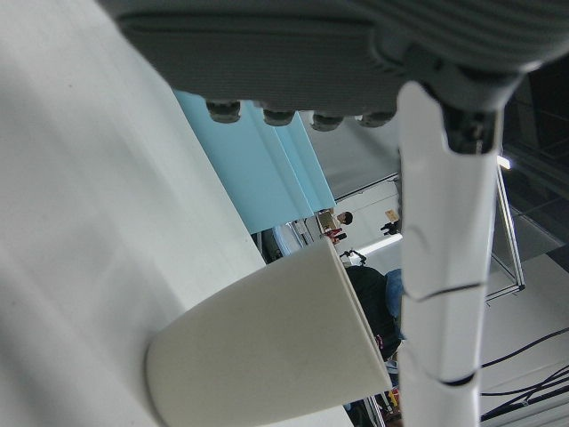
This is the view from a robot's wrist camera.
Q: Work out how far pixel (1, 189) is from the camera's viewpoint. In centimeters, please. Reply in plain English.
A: The camera is 15.9 cm from pixel (1, 189).
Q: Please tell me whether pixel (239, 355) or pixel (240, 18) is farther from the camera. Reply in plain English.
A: Looks like pixel (239, 355).
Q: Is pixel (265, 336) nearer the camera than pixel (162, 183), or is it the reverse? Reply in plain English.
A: Looks like pixel (265, 336).
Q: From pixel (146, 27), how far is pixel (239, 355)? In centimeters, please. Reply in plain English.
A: I'd say 14.2 cm.
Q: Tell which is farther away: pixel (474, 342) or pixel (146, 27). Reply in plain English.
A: Pixel (474, 342), by depth.
